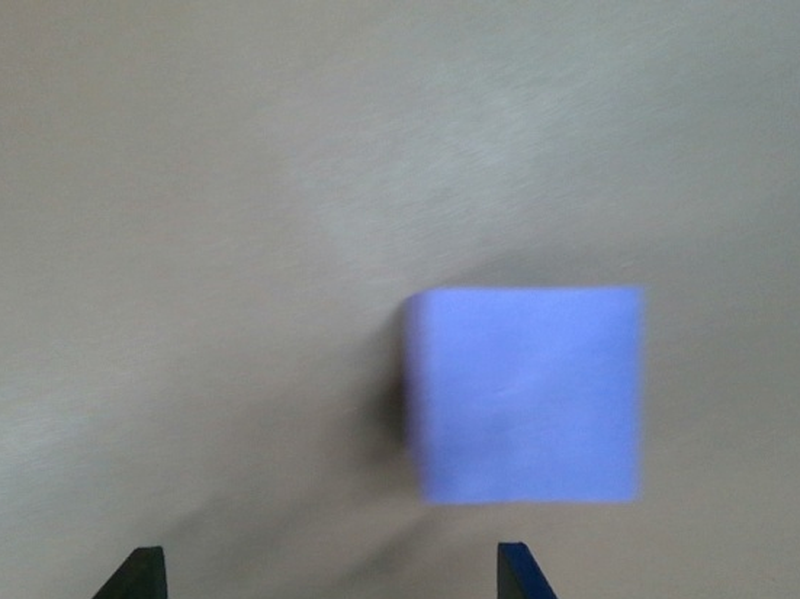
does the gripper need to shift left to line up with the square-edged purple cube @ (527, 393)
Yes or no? no
